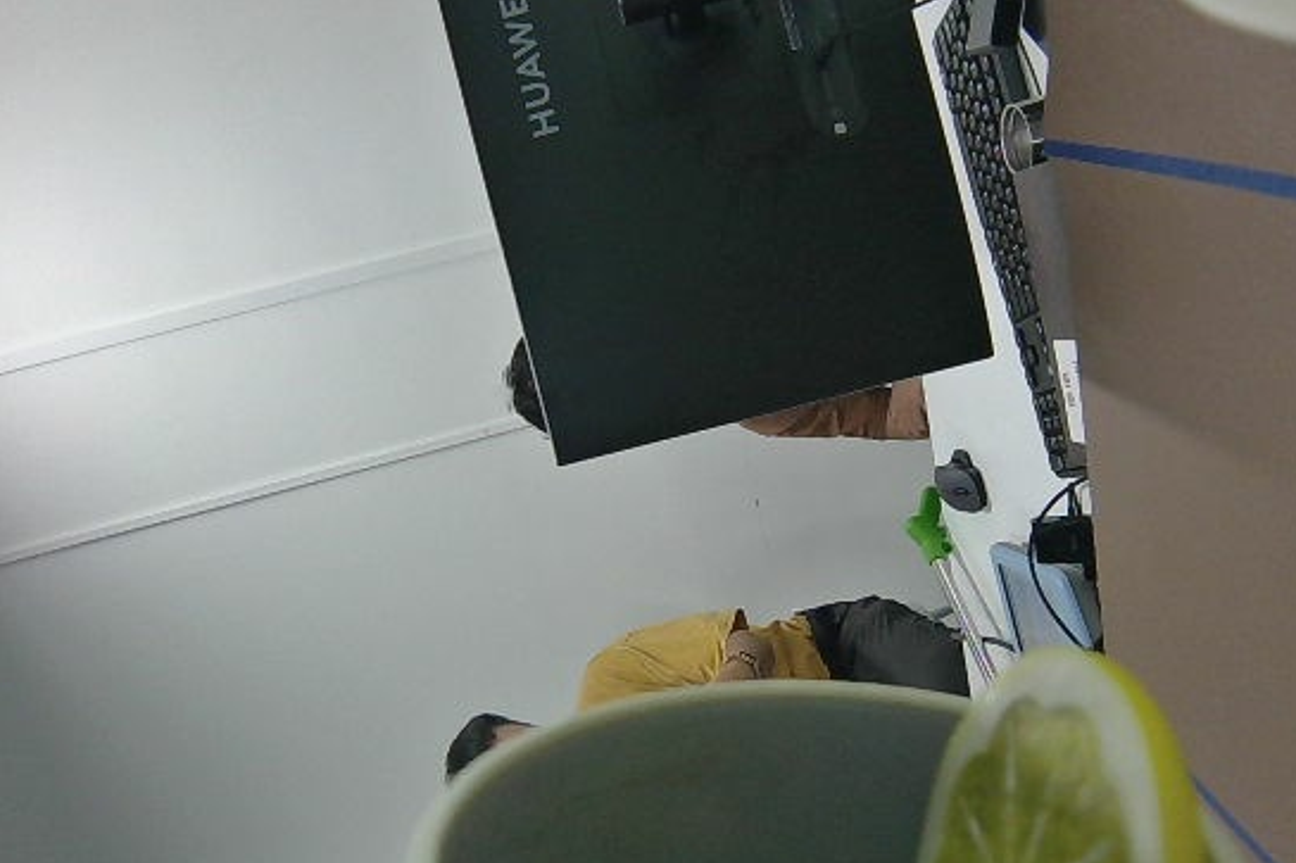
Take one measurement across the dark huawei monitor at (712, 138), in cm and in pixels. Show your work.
Real size ≈ 31.4 cm
Edges: (490, 194), (928, 84)
Size in the image = √((928 - 490)² + (194 - 84)²) = 452 px
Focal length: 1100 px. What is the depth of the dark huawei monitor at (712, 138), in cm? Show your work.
Depth = focal length × real size / size in the image = 1100 × 31.4 / 452 = 76.4 cm
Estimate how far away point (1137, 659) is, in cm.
75.4
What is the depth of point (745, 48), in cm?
75.4
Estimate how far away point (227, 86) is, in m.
2.34
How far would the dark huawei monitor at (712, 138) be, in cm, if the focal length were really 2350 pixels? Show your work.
Depth = focal length × real size / size in the image = 2350 × 31.4 / 452 = 163.3 cm
